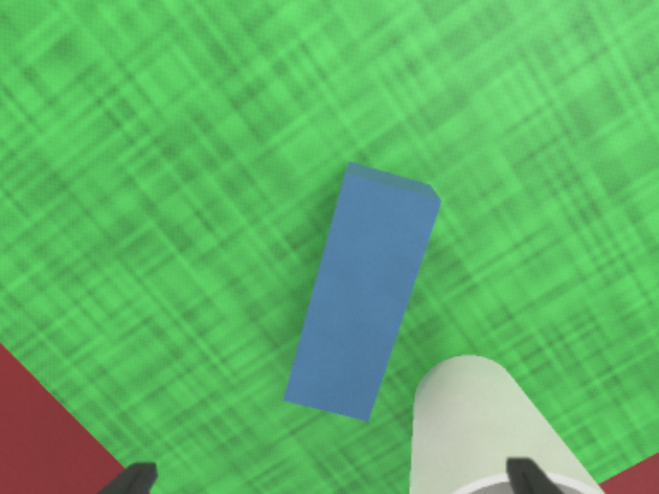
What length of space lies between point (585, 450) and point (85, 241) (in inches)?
10.49

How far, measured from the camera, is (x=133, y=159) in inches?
9.50

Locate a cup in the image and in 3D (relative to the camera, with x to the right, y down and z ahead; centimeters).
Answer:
(470,456), at (4.7, 7.0, 17.4)

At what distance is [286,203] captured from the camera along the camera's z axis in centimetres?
24.2

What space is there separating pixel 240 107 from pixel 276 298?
0.286 feet

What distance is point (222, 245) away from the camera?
0.249 metres

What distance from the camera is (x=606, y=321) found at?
24.7 centimetres

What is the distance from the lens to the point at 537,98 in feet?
0.729

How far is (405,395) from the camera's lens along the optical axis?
0.868ft

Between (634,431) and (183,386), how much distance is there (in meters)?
0.230

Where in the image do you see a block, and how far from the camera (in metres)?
(362, 290), 0.211 metres

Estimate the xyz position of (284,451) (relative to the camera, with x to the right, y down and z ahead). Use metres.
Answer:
(-0.023, 0.106, 0.278)

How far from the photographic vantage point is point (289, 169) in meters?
0.238

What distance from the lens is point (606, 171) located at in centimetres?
22.8

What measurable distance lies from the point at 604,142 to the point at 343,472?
0.674ft

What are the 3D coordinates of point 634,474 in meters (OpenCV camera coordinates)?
(0.161, 0.120, 0.270)
